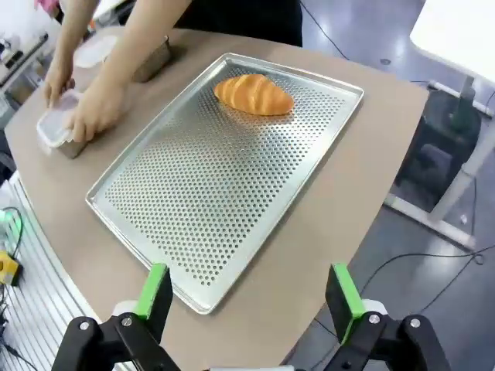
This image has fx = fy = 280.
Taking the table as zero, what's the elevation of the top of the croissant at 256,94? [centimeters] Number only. 5.1
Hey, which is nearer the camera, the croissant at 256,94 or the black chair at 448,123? croissant
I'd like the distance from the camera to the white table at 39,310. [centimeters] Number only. 50.7
